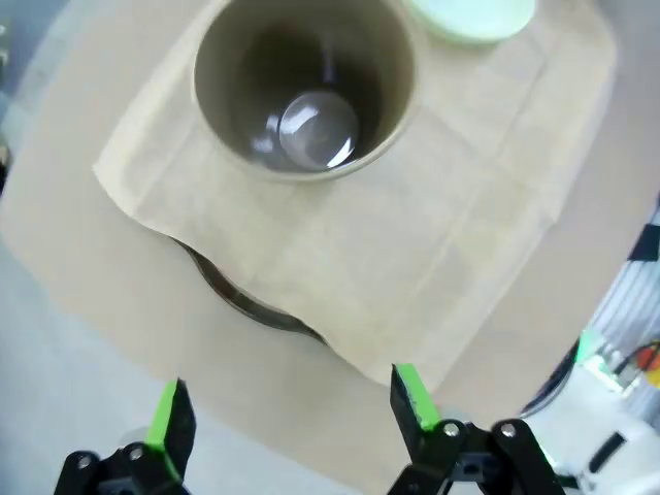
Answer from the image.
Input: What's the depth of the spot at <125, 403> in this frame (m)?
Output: 1.217
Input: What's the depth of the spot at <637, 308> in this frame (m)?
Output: 0.460
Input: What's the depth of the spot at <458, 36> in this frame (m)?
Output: 0.222
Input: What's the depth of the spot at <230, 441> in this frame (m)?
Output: 1.177
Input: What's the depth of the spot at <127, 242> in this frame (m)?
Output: 0.308
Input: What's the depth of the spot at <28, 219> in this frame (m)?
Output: 0.305
